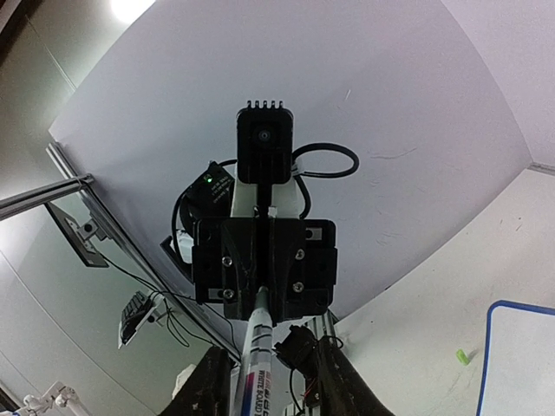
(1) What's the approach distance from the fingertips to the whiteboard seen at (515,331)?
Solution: 0.079m.
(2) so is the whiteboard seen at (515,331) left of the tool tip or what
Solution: No.
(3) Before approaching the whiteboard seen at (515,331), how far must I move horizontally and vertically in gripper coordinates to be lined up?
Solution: Right: 0.254m, then down: 0.126m.
